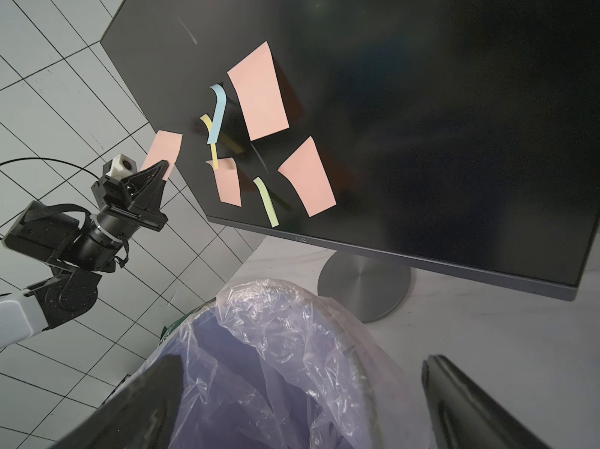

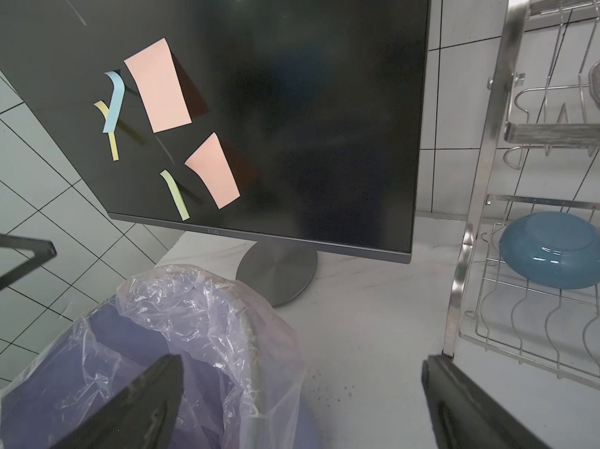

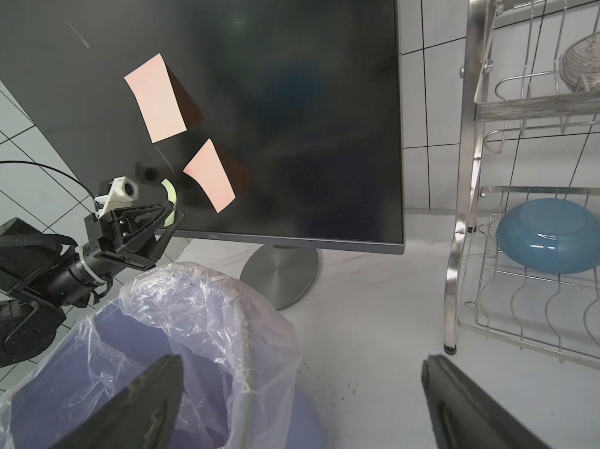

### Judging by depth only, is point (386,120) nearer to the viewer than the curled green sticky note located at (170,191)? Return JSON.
{"answer": true}

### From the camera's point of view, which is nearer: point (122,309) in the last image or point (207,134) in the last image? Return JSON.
{"answer": "point (122,309) in the last image"}

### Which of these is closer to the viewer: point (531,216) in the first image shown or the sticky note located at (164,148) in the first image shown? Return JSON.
{"answer": "point (531,216) in the first image shown"}

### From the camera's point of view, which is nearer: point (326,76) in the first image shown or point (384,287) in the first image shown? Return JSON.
{"answer": "point (326,76) in the first image shown"}

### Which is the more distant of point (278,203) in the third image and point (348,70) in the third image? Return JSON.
{"answer": "point (278,203) in the third image"}

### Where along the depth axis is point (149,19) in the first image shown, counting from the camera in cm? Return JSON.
{"answer_cm": 33.0}

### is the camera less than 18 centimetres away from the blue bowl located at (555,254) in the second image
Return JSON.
{"answer": false}

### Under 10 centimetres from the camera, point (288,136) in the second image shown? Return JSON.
{"answer": false}

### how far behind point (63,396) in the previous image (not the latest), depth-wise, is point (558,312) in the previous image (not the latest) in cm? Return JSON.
{"answer_cm": 11.3}

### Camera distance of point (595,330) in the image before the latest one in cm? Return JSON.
{"answer_cm": 33.2}

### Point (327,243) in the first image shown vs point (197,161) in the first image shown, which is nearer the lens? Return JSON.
{"answer": "point (327,243) in the first image shown"}

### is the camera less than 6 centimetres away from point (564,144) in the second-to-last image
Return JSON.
{"answer": false}

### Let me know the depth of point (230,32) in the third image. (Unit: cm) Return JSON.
{"answer_cm": 23.7}

